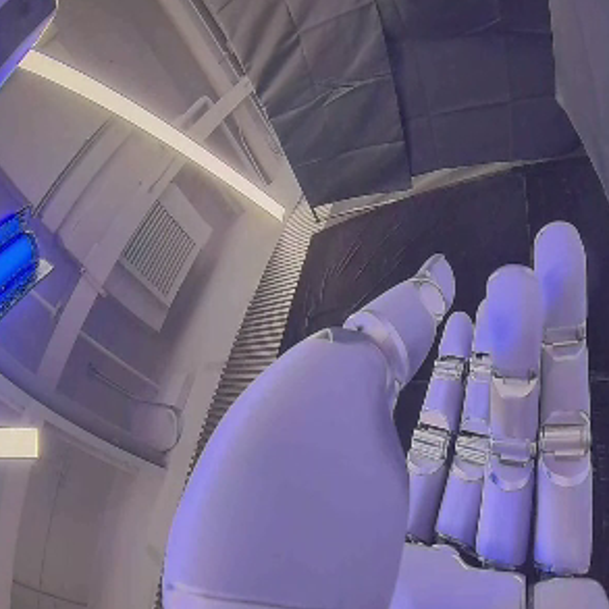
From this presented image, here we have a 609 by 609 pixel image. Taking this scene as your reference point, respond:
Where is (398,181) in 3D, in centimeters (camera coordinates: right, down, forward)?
(43.7, -50.3, 132.3)

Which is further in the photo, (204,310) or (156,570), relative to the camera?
(204,310)

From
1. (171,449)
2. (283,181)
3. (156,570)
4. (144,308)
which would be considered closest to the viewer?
(156,570)

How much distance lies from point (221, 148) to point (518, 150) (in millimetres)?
2362

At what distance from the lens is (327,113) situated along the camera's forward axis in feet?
4.096

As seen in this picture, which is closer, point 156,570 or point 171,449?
point 156,570

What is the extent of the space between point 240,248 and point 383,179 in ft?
4.263

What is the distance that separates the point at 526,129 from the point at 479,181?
0.928 ft

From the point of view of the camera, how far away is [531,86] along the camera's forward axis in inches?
29.93

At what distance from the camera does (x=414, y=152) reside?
1205 millimetres

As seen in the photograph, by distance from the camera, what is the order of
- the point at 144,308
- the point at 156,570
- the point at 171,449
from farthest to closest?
the point at 144,308, the point at 171,449, the point at 156,570

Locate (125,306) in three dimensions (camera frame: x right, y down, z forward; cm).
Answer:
(-118.5, -3.8, 173.4)

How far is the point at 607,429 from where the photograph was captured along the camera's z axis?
38.0 cm

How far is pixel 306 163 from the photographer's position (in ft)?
4.846

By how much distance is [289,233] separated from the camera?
1.874m

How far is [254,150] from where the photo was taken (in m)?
2.814

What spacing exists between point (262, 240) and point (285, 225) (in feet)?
0.970

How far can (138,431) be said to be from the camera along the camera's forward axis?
63.80 inches

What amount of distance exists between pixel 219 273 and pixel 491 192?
1861 mm

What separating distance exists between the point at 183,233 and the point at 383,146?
1.502 meters

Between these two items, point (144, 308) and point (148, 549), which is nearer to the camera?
point (148, 549)

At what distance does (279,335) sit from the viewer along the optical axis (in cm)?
132.0

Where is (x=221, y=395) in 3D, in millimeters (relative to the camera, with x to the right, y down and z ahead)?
(-434, 354, 1401)
